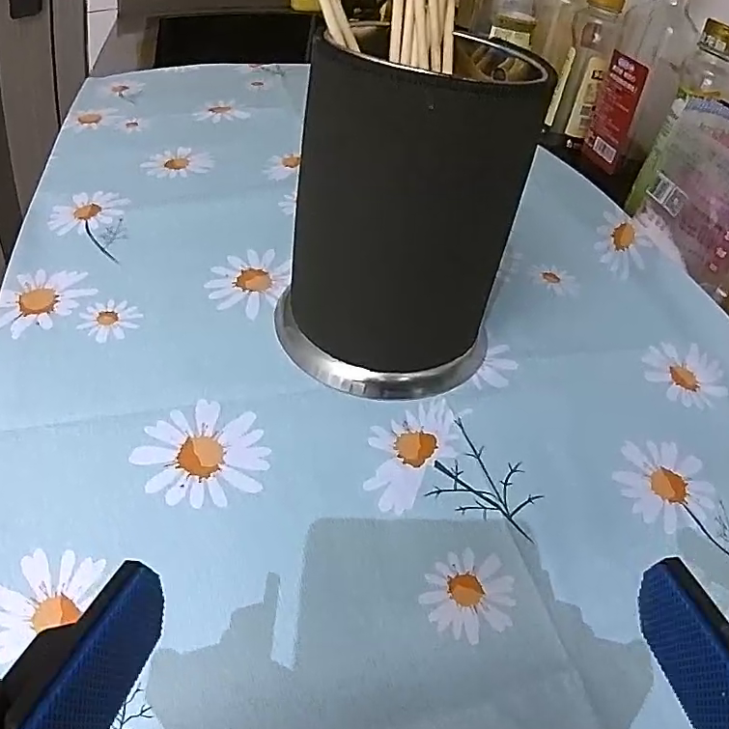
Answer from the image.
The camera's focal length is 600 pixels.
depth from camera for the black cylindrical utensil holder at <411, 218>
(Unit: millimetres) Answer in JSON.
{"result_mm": 236}
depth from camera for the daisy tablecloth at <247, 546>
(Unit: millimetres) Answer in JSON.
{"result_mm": 231}
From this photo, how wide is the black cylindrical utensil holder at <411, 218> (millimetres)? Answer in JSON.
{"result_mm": 98}
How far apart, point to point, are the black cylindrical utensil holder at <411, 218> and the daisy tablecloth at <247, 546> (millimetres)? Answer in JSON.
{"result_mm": 149}
